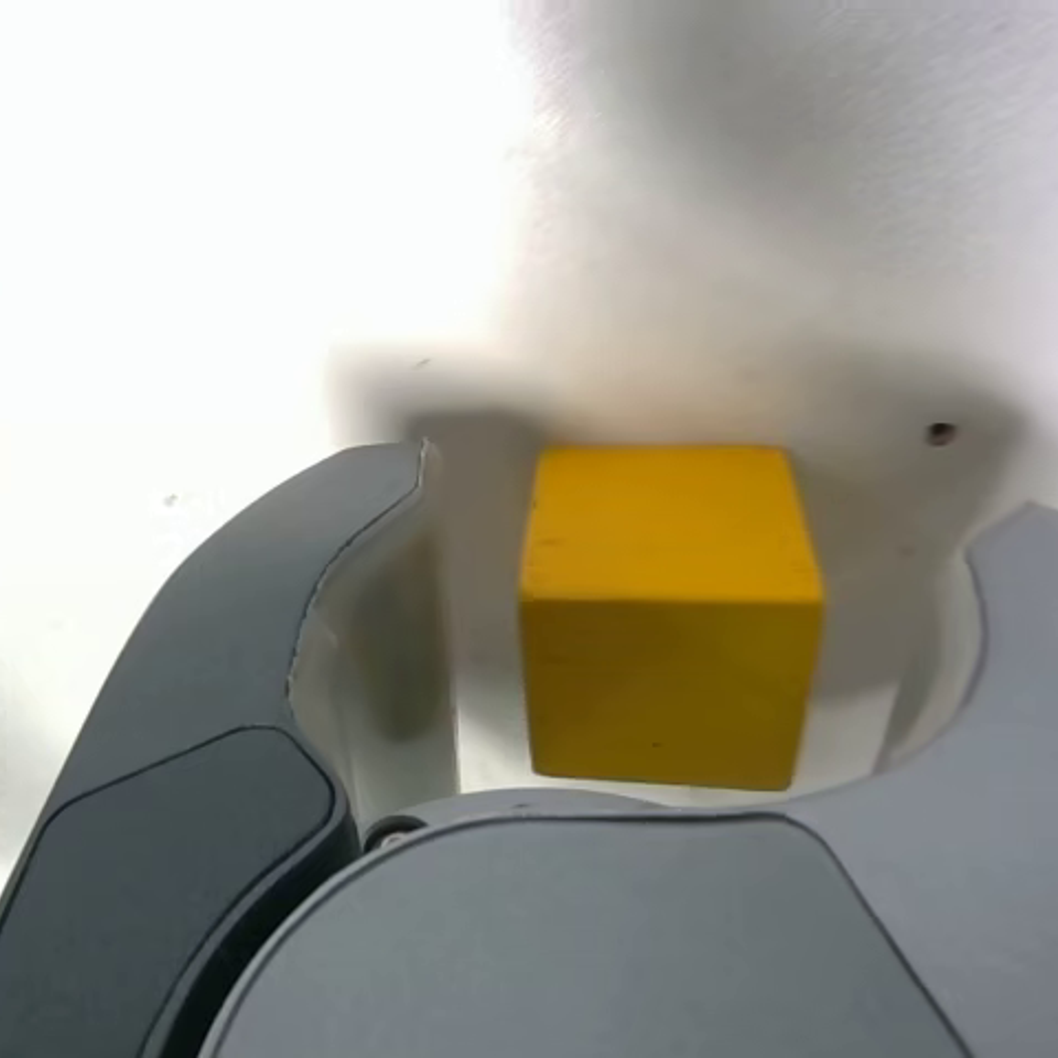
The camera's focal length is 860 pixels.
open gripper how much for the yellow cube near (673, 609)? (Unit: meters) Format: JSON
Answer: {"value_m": 0.039}
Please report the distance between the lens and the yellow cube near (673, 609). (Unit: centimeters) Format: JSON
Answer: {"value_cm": 11.3}
